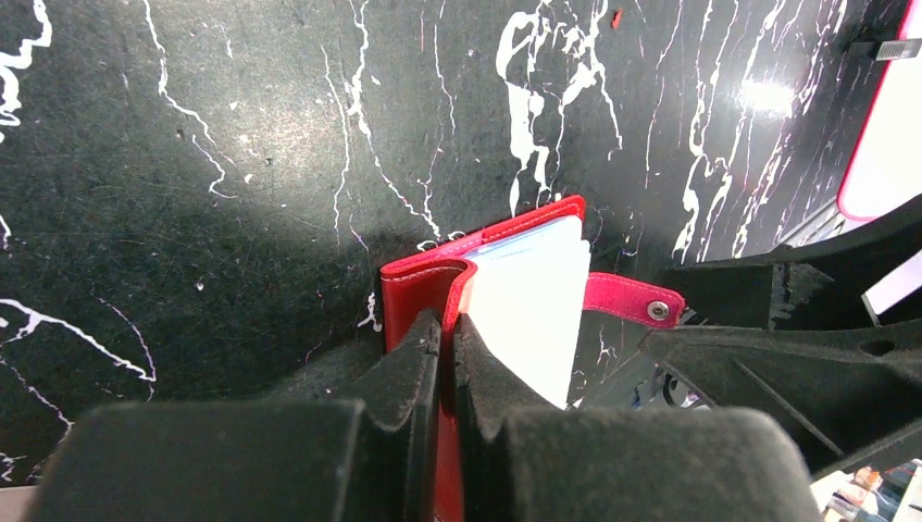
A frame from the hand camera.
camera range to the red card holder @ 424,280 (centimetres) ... 15
